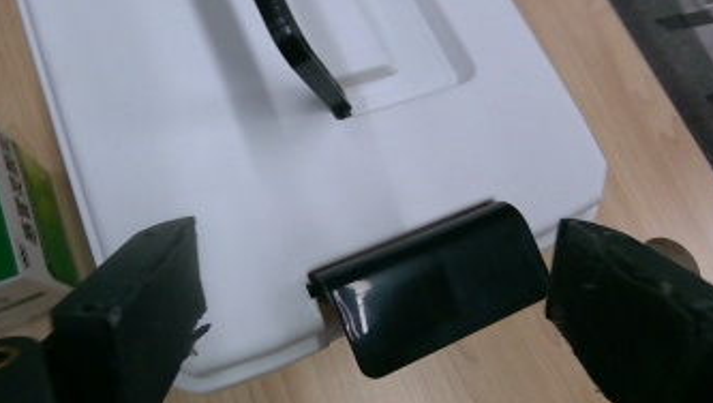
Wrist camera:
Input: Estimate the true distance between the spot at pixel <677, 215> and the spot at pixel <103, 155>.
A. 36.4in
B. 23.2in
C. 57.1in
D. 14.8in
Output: D
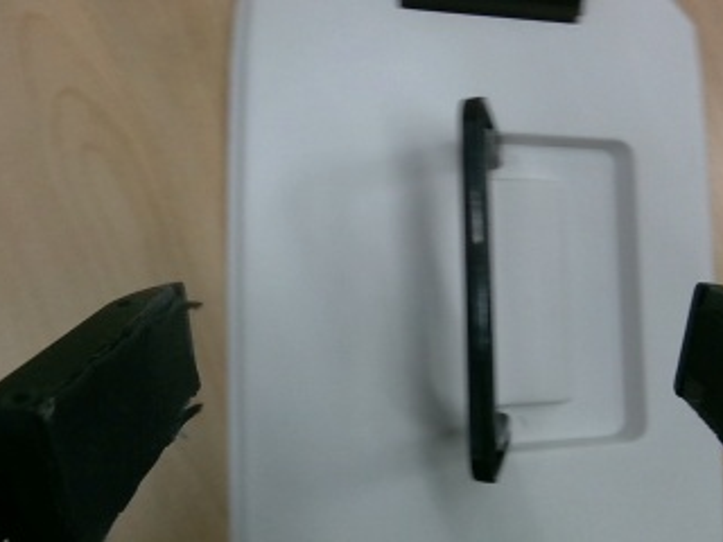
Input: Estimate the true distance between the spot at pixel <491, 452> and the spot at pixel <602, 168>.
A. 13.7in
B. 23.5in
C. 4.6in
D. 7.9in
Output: C
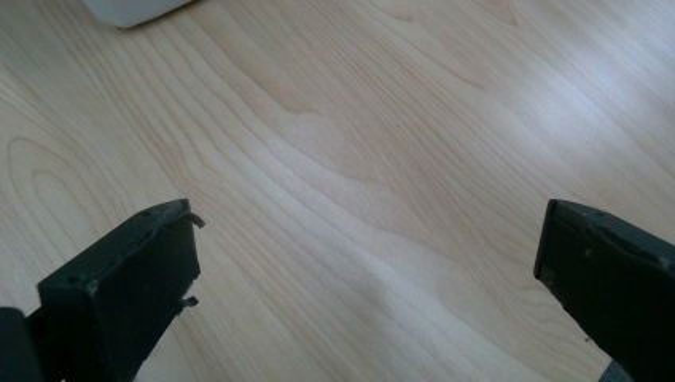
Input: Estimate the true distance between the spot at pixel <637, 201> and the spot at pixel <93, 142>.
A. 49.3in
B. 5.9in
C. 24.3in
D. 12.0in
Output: D
